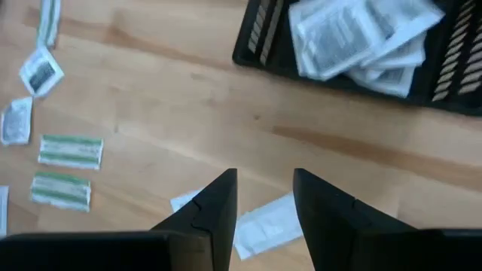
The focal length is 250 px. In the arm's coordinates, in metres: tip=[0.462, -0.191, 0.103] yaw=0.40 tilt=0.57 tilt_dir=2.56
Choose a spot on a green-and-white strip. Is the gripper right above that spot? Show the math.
Green-and-white strip: at (61, 190)
Where the gripper would land: (299, 170)
Error right in the picture ≈ -0.259 m
Error up in the picture ≈ -0.026 m
Picture right, in the arm's axes = (cos(yaw), sin(yaw)) = (cos(0.40), sin(0.40)) = (0.921, 0.389)
Picture up, in the arm's axes = (-sin(yaw), cos(yaw)) = (-0.389, 0.921)
Move = error right × picture right + error up × picture up = -0.259 × (0.921, 0.389) + (-0.026) × (-0.389, 0.921) = (-0.228, -0.125) m
Target = tip + move = (0.462, -0.191) + (-0.228, -0.125) = (0.234, -0.316) m
Length of the move = √((-0.228)² + (-0.125)²) = 0.260 m
Lined up (within 0.02 m)? 0.260 ≥ 0.02, so no
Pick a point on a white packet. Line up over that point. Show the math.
White packet: at (17, 113)
Where the gripper would land: (299, 170)
Error right in the picture ≈ -0.333 m
Error up in the picture ≈ 0.065 m
Picture right, in the arm's axes = (cos(yaw), sin(yaw)) = (cos(0.40), sin(0.40)) = (0.921, 0.389)
Picture up, in the arm's axes = (-sin(yaw), cos(yaw)) = (-0.389, 0.921)
Move = error right × picture right + error up × picture up = -0.333 × (0.921, 0.389) + 0.065 × (-0.389, 0.921) = (-0.332, -0.070) m
Target = tip + move = (0.462, -0.191) + (-0.332, -0.070) = (0.130, -0.261) m
Length of the move = √((-0.332)² + (-0.070)²) = 0.339 m
Already lined up (within 0.02 m)? 0.339 ≥ 0.02, so no
